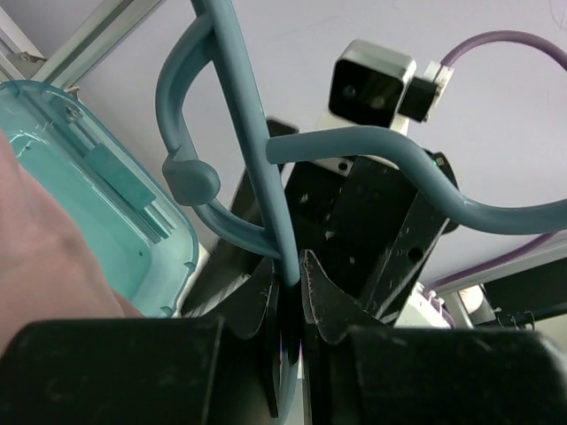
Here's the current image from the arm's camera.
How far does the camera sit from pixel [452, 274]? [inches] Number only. 30.1
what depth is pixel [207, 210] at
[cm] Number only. 10.0
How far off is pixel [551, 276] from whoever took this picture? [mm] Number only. 792
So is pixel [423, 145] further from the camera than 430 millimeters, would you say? Yes
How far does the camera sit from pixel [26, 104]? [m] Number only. 0.497
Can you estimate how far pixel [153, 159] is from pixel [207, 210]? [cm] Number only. 67.6
